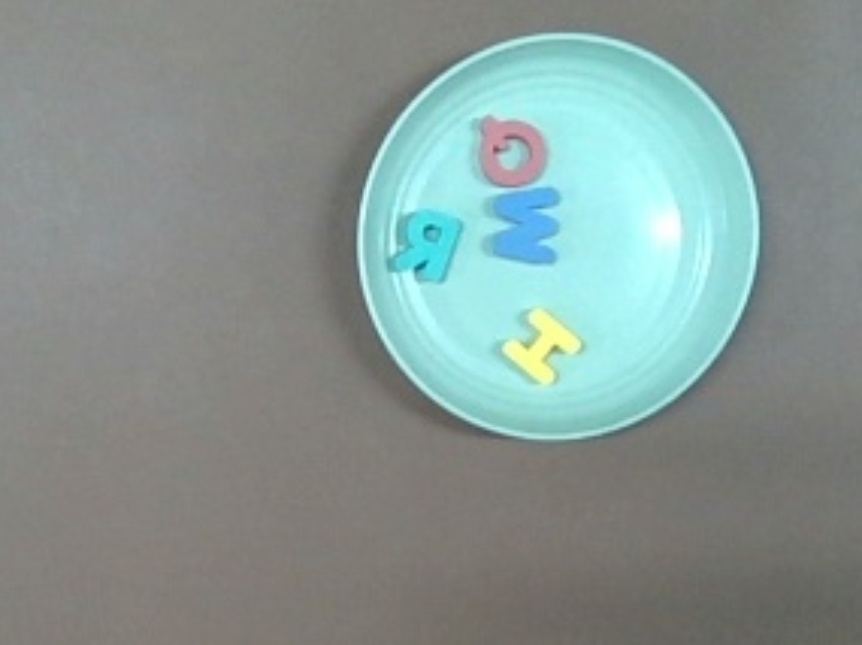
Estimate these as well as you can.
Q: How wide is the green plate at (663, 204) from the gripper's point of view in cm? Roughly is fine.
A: 20
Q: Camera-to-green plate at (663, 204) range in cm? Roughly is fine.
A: 60
